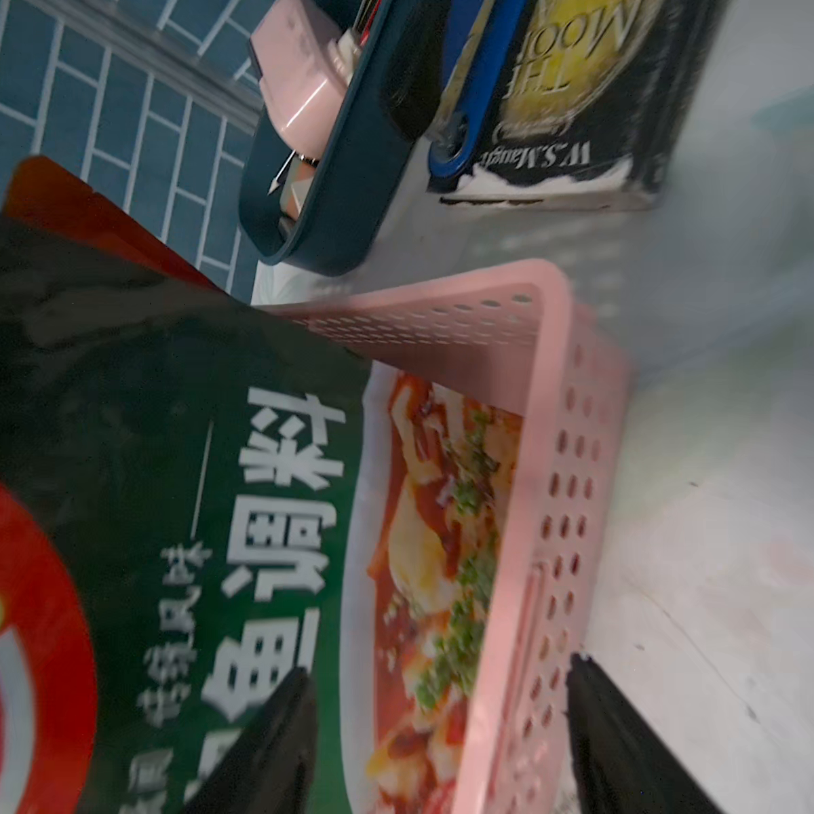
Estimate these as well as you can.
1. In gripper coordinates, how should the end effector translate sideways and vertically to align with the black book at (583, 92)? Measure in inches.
right: 3 in, up: 5 in
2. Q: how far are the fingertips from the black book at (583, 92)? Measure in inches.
10 in
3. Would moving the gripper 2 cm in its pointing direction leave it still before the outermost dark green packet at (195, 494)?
yep
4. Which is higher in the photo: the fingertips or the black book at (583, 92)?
the black book at (583, 92)
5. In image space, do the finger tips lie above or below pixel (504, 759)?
above
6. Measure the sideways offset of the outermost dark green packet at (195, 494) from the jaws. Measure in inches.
left: 2 in
